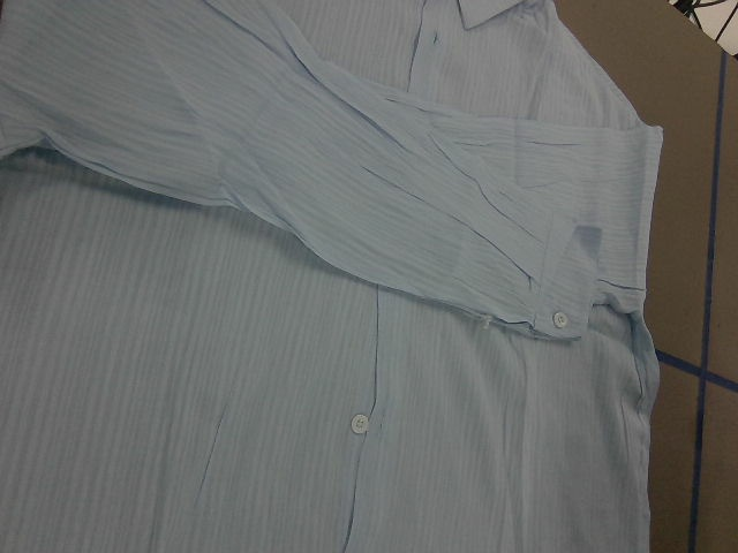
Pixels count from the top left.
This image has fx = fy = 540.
- the spot at (544, 310) observed depth (metres): 0.433
- measured depth of the spot at (313, 472) (metres): 0.329
- depth reading for the spot at (657, 413) (metres): 0.491
- camera depth of the spot at (489, 494) (metres): 0.386
- closer to viewer the spot at (7, 319) vs the spot at (482, 182): spot at (7, 319)
